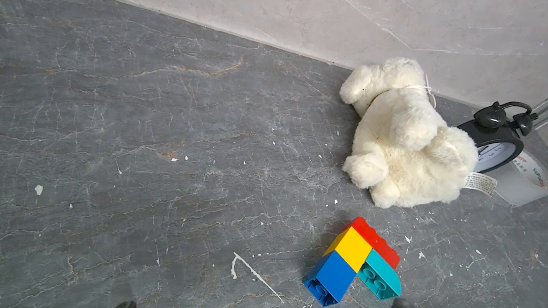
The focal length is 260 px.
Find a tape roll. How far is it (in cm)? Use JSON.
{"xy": [523, 177], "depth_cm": 43.5}
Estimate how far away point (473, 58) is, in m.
0.544
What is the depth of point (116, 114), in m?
0.320
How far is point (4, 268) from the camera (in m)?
0.216
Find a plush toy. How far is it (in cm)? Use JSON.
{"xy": [413, 159], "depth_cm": 33.5}
